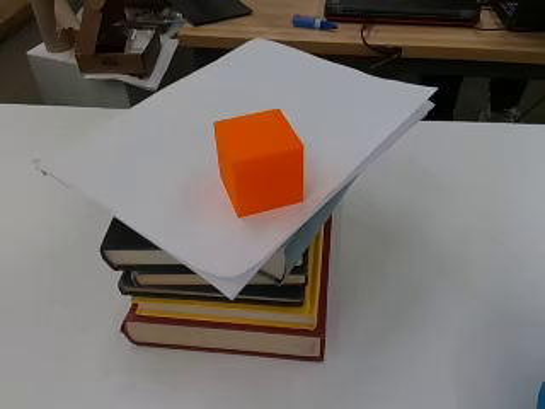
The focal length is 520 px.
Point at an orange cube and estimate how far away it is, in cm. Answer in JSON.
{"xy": [258, 161], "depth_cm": 33.3}
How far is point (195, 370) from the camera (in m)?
0.465
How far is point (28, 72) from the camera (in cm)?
251.9
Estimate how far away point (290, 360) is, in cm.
46.9
